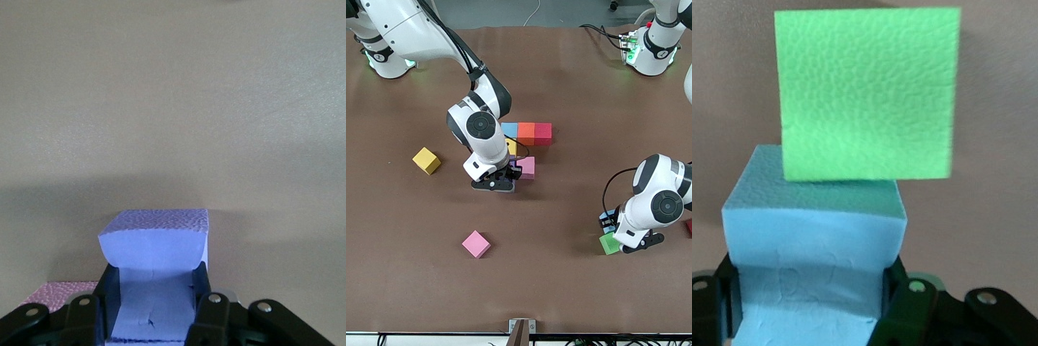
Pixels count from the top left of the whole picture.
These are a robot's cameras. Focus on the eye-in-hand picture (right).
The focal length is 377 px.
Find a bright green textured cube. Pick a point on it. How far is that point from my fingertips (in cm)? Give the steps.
Where the fingertips would meet: pixel (815, 266), depth ~ 16.4 cm
Bright green textured cube: pixel (867, 93), depth ~ 12.7 cm
Ahead = object depth - fingertip depth = 12.7 - 16.4 = -3.7 cm
Right of the fingertips ~ 2.0 cm
Down from the fingertips ~ -7.3 cm
Total distance = sqrt(ahead**2 + right**2 + down**2) = sqrt((-3.7)**2 + 2.0**2 + (-7.3)**2) = 8.4 cm
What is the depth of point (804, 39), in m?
0.122
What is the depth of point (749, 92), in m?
0.189
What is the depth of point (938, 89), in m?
0.126
